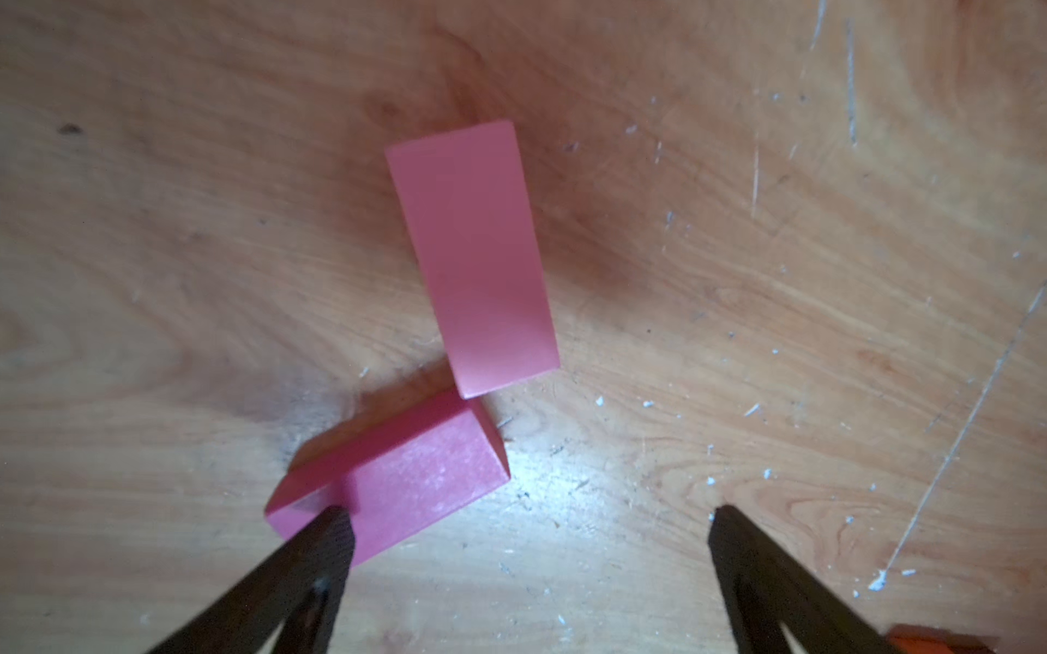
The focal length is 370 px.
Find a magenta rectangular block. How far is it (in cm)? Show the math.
Position in the image: (396, 486)
Endpoints: (360, 434), (414, 533)
Size in pixels = √((414 − 360)² + (533 − 434)²) = 113 px
Real size ≈ 3.1 cm
Depth = focal length × real size / size in pixels = 370 × 3.1 / 113 = 10.2 cm
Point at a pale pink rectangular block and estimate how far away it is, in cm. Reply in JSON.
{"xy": [472, 258], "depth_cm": 8.8}
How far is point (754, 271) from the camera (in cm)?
12.4
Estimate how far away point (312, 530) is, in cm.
8.3
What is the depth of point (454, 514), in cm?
12.4
